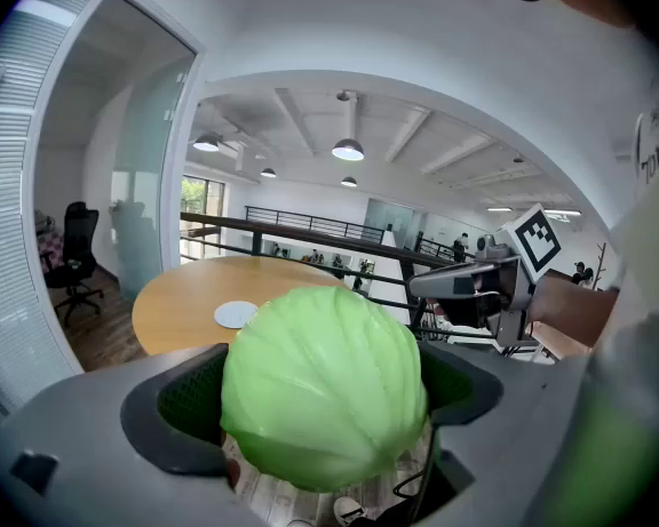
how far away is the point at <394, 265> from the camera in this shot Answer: The depth of the point at <394, 265> is 4.8 metres.
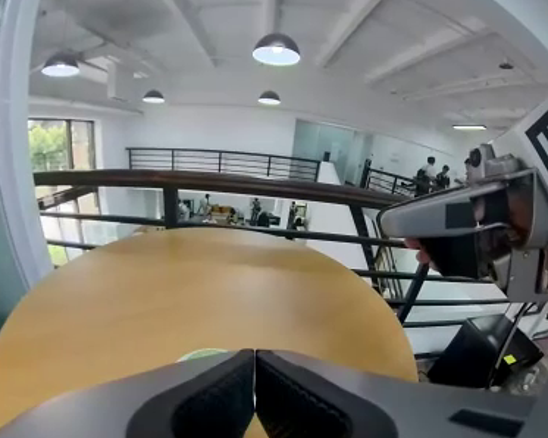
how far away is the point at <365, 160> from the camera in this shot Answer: The depth of the point at <365, 160> is 7.0 metres.
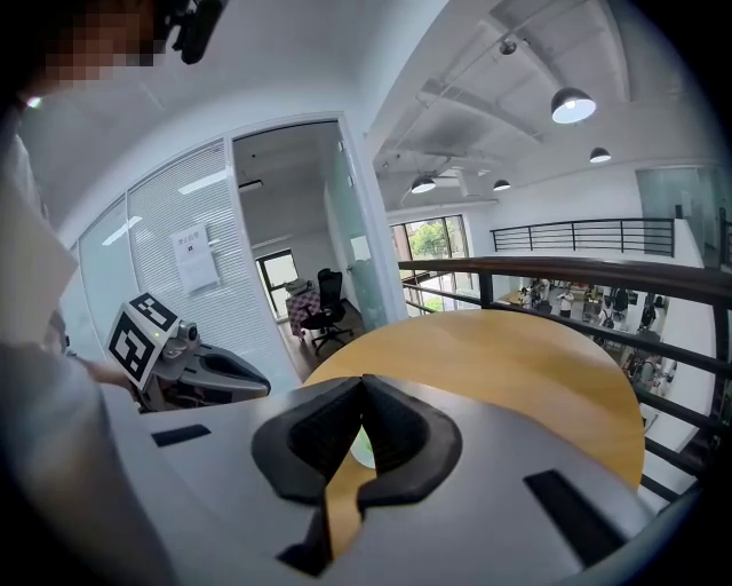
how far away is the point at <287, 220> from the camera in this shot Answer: The depth of the point at <287, 220> is 3.7 metres.
